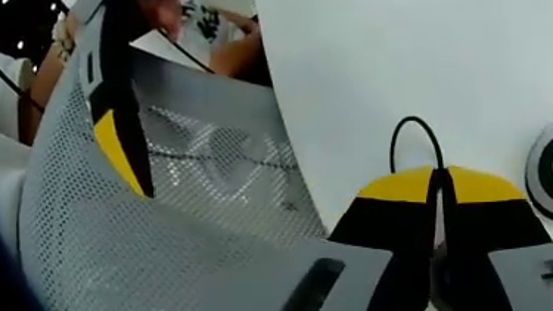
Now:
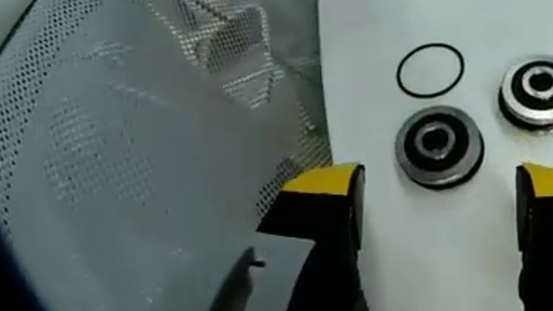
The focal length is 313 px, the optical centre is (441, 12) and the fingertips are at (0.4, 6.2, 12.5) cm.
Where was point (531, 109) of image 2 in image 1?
out of view
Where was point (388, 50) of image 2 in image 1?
[371, 145]
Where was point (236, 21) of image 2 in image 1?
[206, 149]
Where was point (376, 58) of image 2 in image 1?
[361, 158]
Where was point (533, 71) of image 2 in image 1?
out of view
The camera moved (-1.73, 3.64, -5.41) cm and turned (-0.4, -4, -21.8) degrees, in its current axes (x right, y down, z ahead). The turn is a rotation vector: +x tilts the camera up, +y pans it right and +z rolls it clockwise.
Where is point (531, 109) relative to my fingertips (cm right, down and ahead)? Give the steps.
In image 1: out of view, so can't triangulate
Estimated depth ≈ 14.4 cm
Right of the camera ≈ 4.4 cm
Down from the camera ≈ 4.8 cm
Offset = (right, down, depth) − fingertips = (4.4, 4.8, 14.4) − (0.4, 6.2, 12.5) = (4.0, -1.4, 1.9) cm
Between the fingers? no
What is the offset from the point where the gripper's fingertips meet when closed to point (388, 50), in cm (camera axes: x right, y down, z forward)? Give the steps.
In image 1: (371, 145)
Lens distortion: too large to triangulate
Estimated depth ≈ 22.0 cm
Right of the camera = (x − centre x) × depth ÷ focal length = (388 − 441) × 22.0 ÷ 313 = -3.7 cm
Down from the camera = (y − centre y) × depth ÷ focal length = (50 − 12) × 22.0 ÷ 313 = 2.7 cm
Offset = (right, down, depth) − fingertips = (-3.7, 2.7, 22.0) − (0.4, 6.2, 12.5) = (-4.1, -3.5, 9.5) cm
Between the fingers? no
